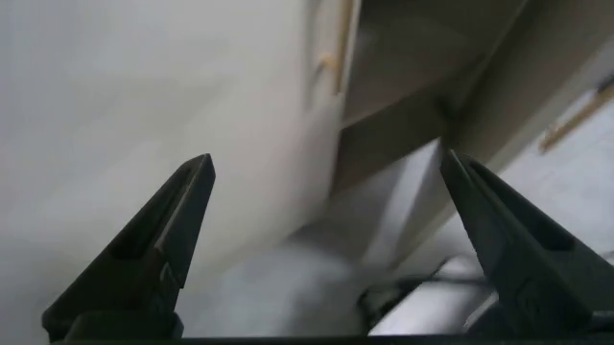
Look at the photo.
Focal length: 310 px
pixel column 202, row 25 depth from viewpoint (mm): 211
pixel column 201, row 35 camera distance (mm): 216
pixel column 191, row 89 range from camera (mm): 246
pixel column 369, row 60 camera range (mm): 608
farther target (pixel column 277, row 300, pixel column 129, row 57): pixel column 277, row 300
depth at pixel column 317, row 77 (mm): 333
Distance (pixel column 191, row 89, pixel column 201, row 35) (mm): 46
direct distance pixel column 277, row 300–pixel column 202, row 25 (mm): 677
